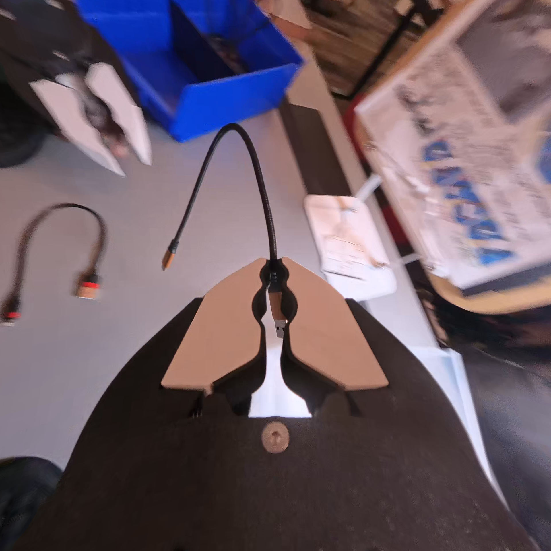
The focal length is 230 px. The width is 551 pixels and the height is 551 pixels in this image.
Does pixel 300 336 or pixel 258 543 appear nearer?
pixel 258 543

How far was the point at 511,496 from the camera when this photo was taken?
1436 mm

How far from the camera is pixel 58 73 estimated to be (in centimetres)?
22.3

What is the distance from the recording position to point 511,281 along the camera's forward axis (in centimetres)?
26.4

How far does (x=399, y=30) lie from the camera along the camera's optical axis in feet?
5.759

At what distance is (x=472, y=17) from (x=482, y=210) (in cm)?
20.6

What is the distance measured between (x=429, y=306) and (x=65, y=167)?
185.4 cm

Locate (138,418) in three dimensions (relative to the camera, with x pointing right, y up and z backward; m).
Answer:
(-0.033, -0.035, -0.056)

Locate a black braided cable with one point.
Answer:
(258,167)

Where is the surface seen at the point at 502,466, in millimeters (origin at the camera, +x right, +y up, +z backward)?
(1432, -1205, -1461)

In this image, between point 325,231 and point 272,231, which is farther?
point 325,231

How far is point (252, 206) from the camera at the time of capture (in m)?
0.408

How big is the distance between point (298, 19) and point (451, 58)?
62.1 cm

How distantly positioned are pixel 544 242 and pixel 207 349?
0.352m

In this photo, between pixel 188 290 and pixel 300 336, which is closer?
pixel 300 336

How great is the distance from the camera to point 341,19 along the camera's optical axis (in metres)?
2.790

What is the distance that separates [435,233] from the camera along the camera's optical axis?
0.985ft

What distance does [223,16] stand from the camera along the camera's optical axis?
1.545 ft
